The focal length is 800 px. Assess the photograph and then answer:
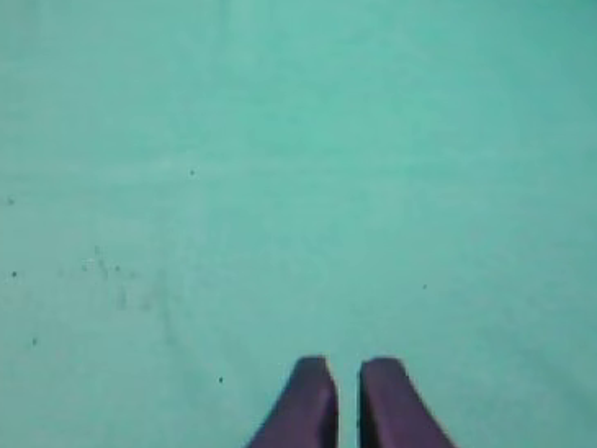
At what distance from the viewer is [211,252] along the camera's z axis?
35.9cm

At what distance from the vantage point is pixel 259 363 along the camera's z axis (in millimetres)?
309

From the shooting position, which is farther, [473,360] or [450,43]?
[450,43]

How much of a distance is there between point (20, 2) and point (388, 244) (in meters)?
0.365

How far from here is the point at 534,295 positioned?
320mm

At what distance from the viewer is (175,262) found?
1.170ft

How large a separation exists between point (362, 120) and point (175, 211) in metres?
0.113

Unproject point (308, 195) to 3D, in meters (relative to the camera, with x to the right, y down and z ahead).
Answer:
(0.005, -0.014, 0.383)

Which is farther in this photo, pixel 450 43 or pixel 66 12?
pixel 66 12

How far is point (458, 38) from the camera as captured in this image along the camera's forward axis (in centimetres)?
48.1

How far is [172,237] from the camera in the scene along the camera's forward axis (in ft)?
1.211

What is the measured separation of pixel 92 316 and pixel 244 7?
0.914 feet

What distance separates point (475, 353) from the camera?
0.302 meters

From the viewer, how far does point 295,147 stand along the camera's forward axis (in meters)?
0.412

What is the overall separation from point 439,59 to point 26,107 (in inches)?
9.40

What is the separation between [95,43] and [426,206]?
0.867 feet

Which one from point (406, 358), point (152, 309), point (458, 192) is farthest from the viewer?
point (458, 192)

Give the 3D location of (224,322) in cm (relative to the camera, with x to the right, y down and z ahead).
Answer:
(-2.9, 3.9, 32.6)

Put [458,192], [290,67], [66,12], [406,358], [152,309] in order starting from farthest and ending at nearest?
[66,12] > [290,67] > [458,192] > [152,309] > [406,358]

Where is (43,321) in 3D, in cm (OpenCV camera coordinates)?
(-10.3, 3.9, 33.7)

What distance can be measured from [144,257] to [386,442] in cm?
28.4

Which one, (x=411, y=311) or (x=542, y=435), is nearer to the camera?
(x=542, y=435)

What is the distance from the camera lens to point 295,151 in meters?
0.410
